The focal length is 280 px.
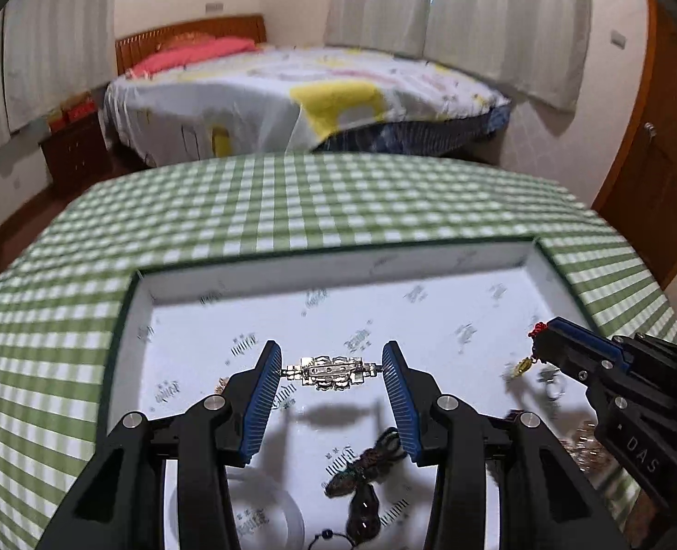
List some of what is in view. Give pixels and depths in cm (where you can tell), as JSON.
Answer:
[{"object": "dark beaded pendant", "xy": [363, 480], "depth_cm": 10.7}, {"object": "white tray", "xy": [143, 299], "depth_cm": 16.4}, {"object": "silver ring", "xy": [553, 387]}, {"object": "green checked cloth", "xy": [287, 202], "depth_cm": 30.1}, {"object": "wooden door", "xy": [647, 133]}, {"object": "white bangle", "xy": [285, 504]}]

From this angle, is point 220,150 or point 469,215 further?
point 220,150

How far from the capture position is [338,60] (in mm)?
818

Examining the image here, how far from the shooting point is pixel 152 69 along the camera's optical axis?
3.605 feet

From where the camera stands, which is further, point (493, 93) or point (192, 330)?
point (493, 93)

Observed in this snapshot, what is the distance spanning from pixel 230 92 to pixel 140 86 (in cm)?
85.2

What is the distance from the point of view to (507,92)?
43.36 inches

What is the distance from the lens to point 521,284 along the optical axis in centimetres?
21.8

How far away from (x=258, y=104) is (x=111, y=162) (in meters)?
1.786

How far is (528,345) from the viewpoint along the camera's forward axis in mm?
176

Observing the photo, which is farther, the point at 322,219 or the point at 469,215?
the point at 469,215

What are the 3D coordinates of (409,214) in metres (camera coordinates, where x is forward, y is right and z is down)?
(0.290, 0.075, -0.063)

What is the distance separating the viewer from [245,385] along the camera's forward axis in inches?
3.40

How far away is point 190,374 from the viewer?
14.9cm

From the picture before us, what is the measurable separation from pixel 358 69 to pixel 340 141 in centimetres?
38.7

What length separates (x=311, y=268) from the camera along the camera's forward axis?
7.46 inches

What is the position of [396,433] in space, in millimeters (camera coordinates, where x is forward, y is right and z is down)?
(131, 31, 83)

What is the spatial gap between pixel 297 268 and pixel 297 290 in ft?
0.061
